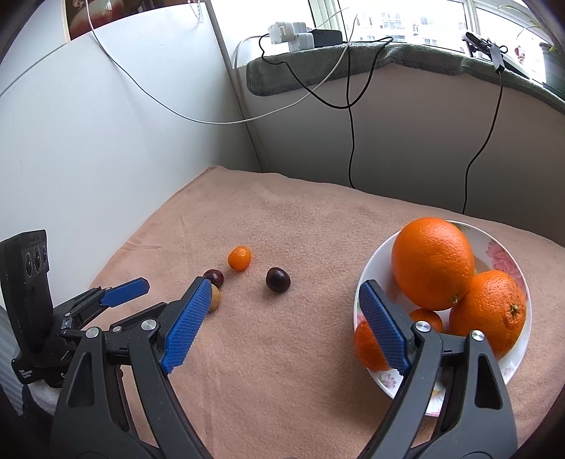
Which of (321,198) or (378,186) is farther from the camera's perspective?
(378,186)

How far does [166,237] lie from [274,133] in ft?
1.07

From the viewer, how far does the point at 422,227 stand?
13.2 centimetres

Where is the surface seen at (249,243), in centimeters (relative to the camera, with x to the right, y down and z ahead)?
(-4.2, 2.6, 26.5)

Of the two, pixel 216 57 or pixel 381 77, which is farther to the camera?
pixel 216 57

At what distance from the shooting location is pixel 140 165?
31.2cm

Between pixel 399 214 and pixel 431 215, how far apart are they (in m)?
0.04

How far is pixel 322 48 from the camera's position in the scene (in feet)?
0.93

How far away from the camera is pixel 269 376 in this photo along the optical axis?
149mm

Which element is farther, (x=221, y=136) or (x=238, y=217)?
(x=221, y=136)

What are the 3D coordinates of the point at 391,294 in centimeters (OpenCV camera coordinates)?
(9.1, 6.0, 16.1)

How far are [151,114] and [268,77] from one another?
0.24 meters

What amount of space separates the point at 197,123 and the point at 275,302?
14.96 inches

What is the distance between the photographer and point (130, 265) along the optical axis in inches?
11.12

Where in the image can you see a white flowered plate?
(509, 367)

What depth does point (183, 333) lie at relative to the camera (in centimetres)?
7.5

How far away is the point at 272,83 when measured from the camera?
0.38m

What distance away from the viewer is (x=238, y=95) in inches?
17.58

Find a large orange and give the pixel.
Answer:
(433, 263)
